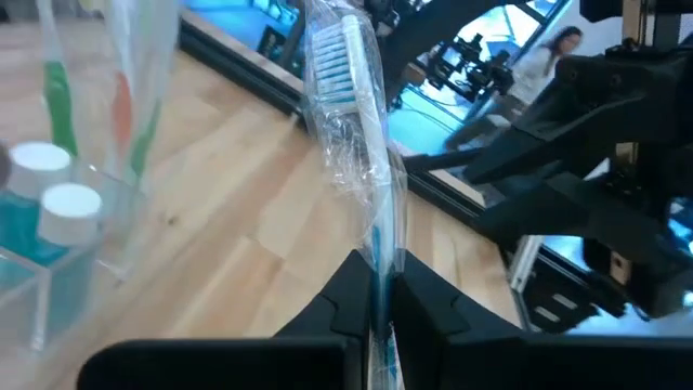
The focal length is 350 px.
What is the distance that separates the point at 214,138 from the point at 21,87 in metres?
0.180

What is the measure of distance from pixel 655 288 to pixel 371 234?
16.8cm

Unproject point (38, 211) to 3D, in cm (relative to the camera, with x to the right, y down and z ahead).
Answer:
(-15.1, 0.6, 16.8)

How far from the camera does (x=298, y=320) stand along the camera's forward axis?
0.064 meters

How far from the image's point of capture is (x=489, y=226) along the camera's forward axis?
0.567 ft

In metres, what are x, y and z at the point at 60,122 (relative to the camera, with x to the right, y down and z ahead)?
(-0.166, -0.043, 0.199)

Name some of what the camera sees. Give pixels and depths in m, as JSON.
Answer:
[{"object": "wrapped blue toothbrush", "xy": [352, 119], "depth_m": 0.102}]

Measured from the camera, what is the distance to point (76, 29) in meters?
0.186

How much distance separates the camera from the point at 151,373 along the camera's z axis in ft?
0.115

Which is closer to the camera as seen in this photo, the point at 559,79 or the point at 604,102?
the point at 604,102

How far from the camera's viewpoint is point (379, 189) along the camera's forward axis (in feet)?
0.315

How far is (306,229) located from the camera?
0.387 m

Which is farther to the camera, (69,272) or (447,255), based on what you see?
(447,255)

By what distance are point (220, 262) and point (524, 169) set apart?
244 millimetres

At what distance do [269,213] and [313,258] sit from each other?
68 millimetres

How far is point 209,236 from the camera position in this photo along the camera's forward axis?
0.312 m

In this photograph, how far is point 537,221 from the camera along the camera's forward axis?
0.170 meters

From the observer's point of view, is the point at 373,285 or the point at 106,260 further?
the point at 106,260
